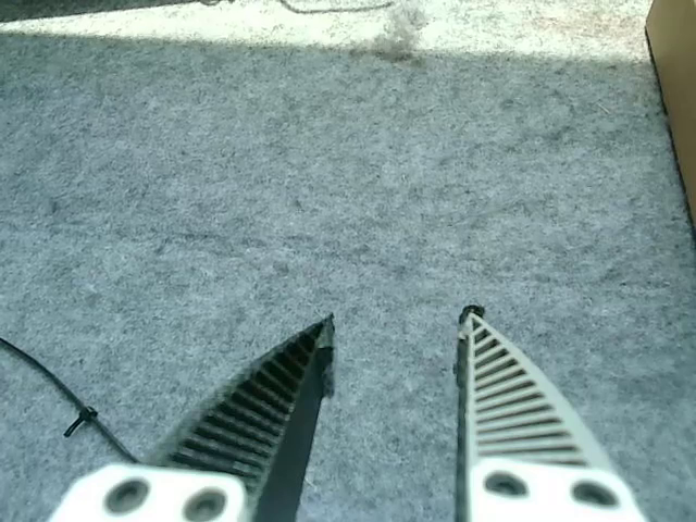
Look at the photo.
Tell me how far into the scene the surface at <260, 333> sits, measured from the camera. Measure in cm.
About 20.6 centimeters
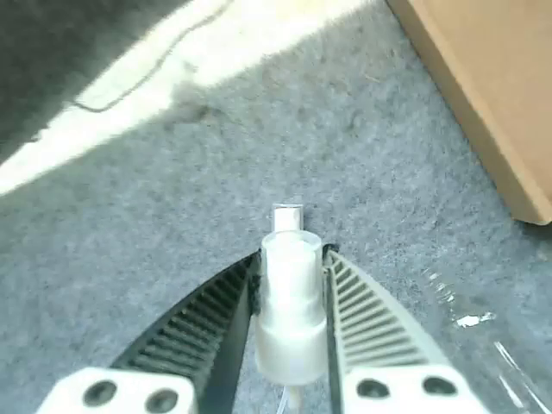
Tell me how far into the scene the surface at <290, 354> sits, measured from the camera. Measure in cm.
About 12.9 centimeters
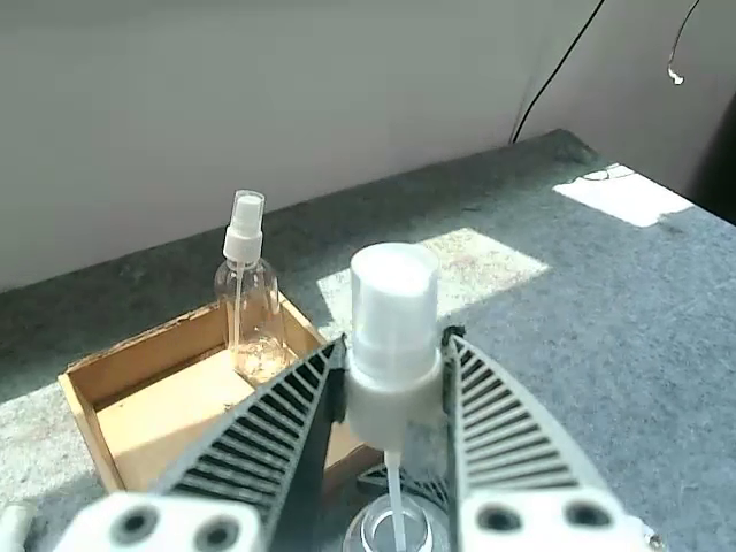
Tell me how far into the scene the surface at <51, 93> sits, measured from the camera. Measure in cm.
About 36.9 centimeters
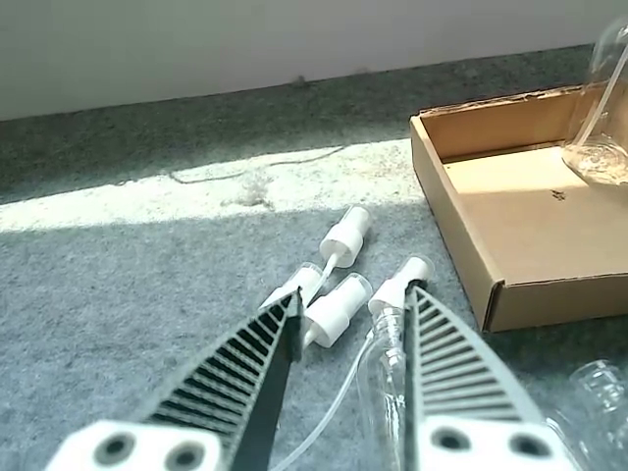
Tell me how far into the scene the surface at <326, 154> sits, measured from the camera. Measure in cm.
About 35.7 centimeters
